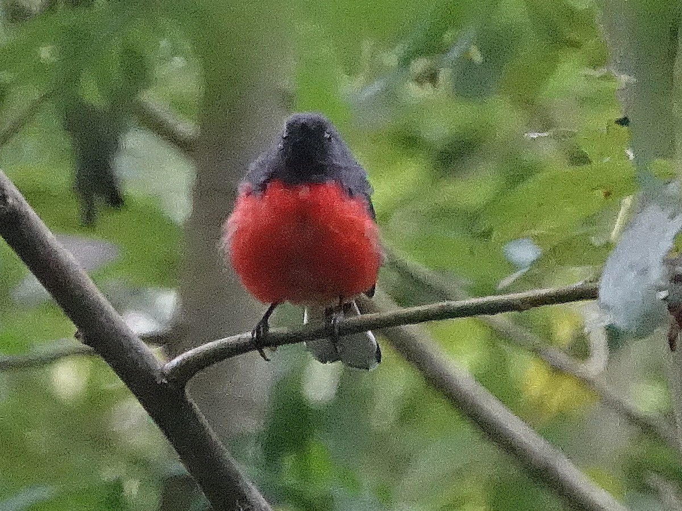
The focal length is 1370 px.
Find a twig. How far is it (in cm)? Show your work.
Location: (371, 321)
Opposite edges: (163, 369), (596, 287)
Span in pixels = √((596 − 163)² + (369 − 287)²) = 441 px
True span ≈ 15.2 cm
Distance from the camera = focal length × true span ÷ span in pixels = 1370 × 15.2 ÷ 441 = 47.2 cm
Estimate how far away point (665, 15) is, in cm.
45.2
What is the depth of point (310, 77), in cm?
57.8
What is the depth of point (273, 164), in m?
0.656
